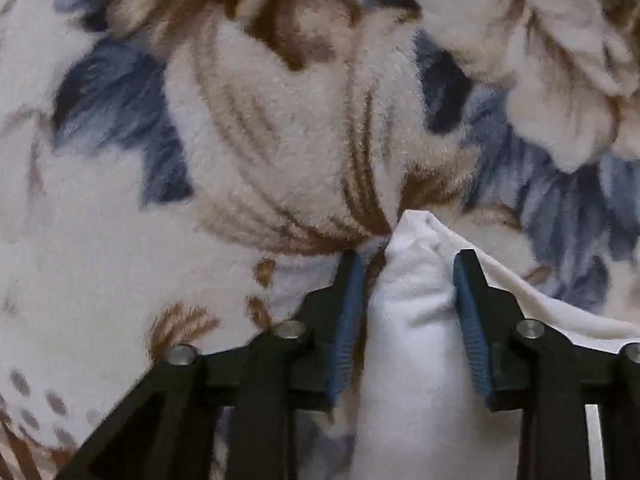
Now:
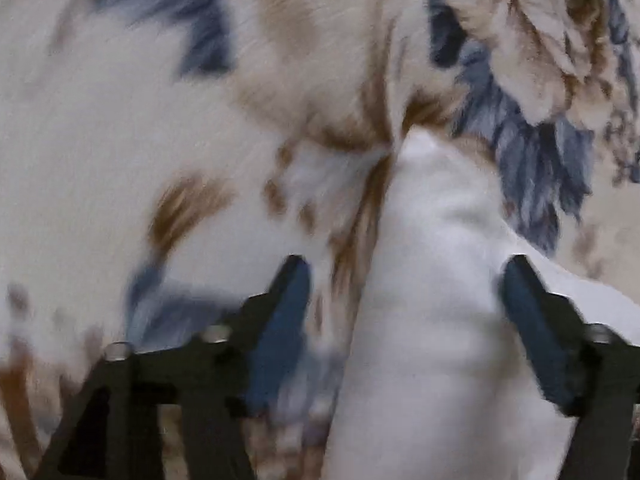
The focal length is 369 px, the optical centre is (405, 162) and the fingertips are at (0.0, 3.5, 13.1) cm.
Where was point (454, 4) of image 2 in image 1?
[452, 46]
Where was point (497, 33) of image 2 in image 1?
[514, 69]
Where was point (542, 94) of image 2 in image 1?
[580, 130]
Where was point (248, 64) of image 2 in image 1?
[209, 181]
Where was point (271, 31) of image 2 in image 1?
[226, 138]
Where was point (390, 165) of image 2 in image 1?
[389, 259]
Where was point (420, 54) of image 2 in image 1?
[411, 122]
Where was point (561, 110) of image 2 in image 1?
[606, 144]
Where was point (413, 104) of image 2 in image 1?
[408, 184]
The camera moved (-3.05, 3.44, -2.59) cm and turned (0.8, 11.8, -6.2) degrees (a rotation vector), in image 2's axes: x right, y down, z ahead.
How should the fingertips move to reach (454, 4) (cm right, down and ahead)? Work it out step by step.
Match in image 1: (452, 46)
Lens distortion: small
Without the rotation = (452, 46) rotated by (-0.8, -11.8, 6.2) degrees = (388, 54)
Disparity in x = 388 - 454 = -66 px
Pixels from centre = 388 - 405 = -17 px
Depth = (focal length * move right - pixels from centre * move ahead) / disparity = (369 * (-3.05) - (-17) * (-2.59)) / (-66) = (-1125.45 - 44.03) / (-66) = -1169.48 / (-66) = 17.7 cm
Right of the camera: about 2.6 cm
Down from the camera: about -8.2 cm
Offset = (right, down, depth) - fingertips = (2.6, -8.2, 17.7) - (0.0, 3.5, 13.1) = (2.6, -11.7, 4.6) cm
If I closed now, would that point be between the fingertips? no
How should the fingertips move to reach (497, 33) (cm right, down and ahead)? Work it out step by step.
Match in image 1: (514, 69)
Lens distortion: small
Without the rotation = (514, 69) rotated by (-0.8, -11.8, 6.2) degrees = (444, 86)
Disparity in x = 444 - 497 = -53 px
Pixels from centre = 444 - 405 = 39 px
Depth = (focal length * move right - pixels from centre * move ahead) / disparity = (369 * (-3.05) - 39 * (-2.59)) / (-53) = (-1125.45 - (-101.01)) / (-53) = -1024.44 / (-53) = 19.3 cm
Right of the camera: about 5.2 cm
Down from the camera: about -7.3 cm
Offset = (right, down, depth) - fingertips = (5.2, -7.3, 19.3) - (0.0, 3.5, 13.1) = (5.2, -10.8, 6.2) cm
If I closed now, would that point be between the fingertips? no
